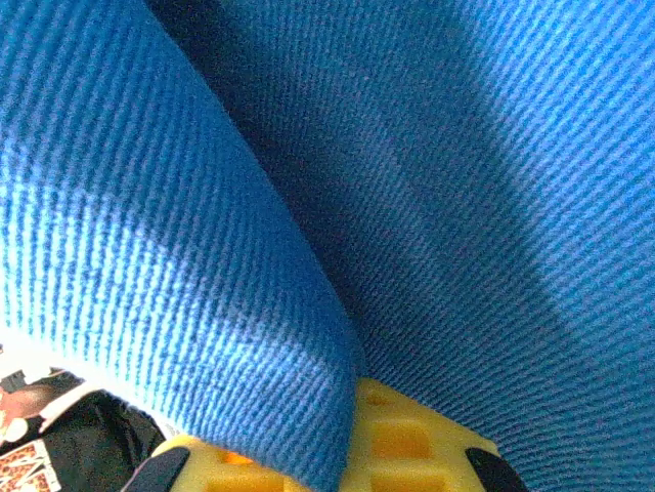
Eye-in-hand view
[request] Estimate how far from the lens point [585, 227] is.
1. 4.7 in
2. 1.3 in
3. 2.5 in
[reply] 3.
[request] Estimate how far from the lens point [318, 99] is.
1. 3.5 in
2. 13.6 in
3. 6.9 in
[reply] 1.
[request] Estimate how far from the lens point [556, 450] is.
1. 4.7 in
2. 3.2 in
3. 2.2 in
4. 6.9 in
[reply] 2.
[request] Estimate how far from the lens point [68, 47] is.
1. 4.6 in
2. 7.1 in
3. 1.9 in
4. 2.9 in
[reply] 3.
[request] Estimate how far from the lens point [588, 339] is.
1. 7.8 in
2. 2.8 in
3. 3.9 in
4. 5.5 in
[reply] 2.
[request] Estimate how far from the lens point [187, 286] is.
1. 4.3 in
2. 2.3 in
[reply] 2.
